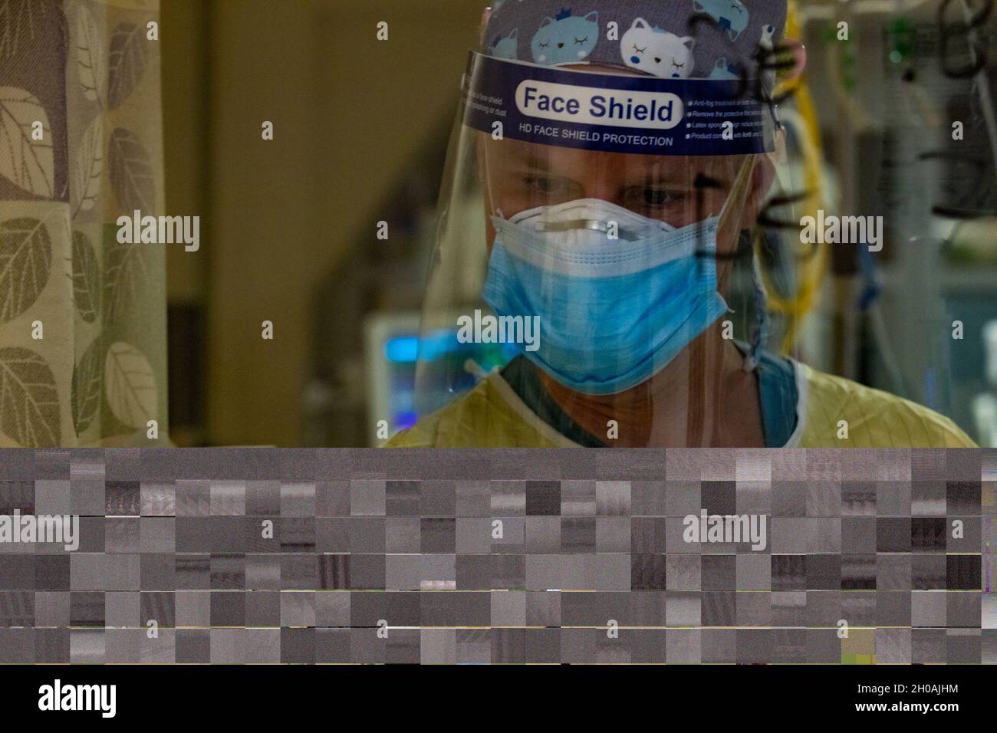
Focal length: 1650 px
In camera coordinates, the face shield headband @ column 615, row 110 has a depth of 935 mm.
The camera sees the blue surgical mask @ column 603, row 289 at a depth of 941 mm.
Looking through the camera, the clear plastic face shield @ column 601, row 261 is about 938 mm away.
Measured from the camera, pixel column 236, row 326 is 956 mm away.
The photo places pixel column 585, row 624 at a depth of 948 mm.
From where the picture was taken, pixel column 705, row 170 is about 947 mm away.
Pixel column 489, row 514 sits 947 mm from the camera.
